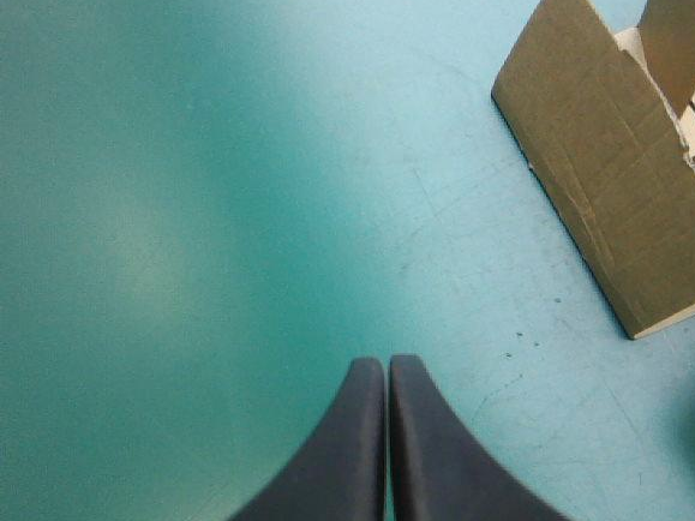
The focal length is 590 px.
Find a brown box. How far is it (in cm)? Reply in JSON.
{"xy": [639, 124], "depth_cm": 27.4}
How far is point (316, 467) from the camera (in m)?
0.08
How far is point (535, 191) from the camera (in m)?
0.37
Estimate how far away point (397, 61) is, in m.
0.42
